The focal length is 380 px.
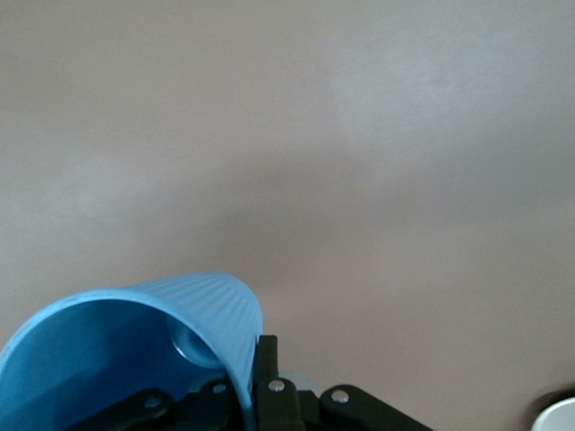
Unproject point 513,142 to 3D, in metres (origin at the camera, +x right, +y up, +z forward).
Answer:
(0.215, 0.069, 0.363)

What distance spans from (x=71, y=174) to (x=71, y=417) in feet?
1.148

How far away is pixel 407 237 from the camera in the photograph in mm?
396

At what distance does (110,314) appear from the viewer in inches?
6.50

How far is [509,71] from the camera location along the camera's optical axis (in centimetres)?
35.1

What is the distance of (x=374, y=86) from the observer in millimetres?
368

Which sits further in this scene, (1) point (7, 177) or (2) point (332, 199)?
(1) point (7, 177)

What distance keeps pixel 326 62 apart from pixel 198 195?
19.0 cm

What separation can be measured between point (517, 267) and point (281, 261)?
24.3cm

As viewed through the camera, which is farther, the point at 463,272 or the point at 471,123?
the point at 463,272

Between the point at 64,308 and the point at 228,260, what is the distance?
300mm

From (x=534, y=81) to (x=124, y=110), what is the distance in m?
0.403

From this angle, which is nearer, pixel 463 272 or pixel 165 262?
pixel 463 272

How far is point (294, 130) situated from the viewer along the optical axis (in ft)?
1.269

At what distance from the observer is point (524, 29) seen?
34.2cm

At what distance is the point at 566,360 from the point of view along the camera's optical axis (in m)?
0.404

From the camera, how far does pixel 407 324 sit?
0.418 m

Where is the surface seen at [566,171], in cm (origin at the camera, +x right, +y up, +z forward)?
(26.5, 4.2, 36.3)

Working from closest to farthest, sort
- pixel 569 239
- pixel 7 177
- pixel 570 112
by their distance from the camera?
pixel 570 112
pixel 569 239
pixel 7 177

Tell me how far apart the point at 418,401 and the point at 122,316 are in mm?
386

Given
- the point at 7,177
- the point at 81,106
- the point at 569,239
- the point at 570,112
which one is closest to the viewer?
the point at 570,112

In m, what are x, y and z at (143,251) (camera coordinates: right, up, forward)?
(-0.166, -0.042, 0.438)

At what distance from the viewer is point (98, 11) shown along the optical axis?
1.259 ft
